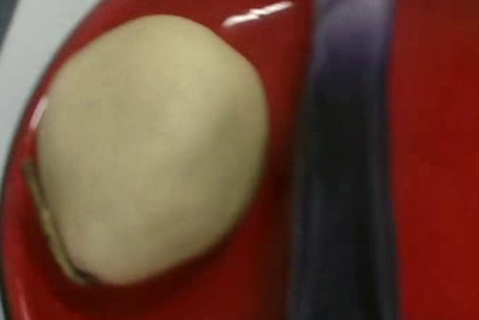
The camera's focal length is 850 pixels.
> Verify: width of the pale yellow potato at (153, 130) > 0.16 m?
Nope.
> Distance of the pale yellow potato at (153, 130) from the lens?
261 mm.
